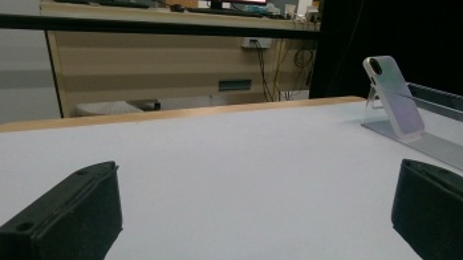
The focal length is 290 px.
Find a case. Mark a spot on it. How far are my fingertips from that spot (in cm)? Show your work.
Where the fingertips would meet: at (250, 172), depth ≈ 11.4 cm
Case: at (393, 96), depth ≈ 46.0 cm
Ahead = object depth − fingertip depth = 46.0 − 11.4 = 34.6 cm
Right of the fingertips ≈ 26.0 cm
Down from the fingertips ≈ -10.0 cm
Straight-line distance = √(ahead² + right² + down²) = √(34.6² + 26.0² + (-10.0)²) = 44.4 cm
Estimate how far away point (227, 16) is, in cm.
137.3
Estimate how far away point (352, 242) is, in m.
0.244
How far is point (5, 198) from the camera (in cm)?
25.8
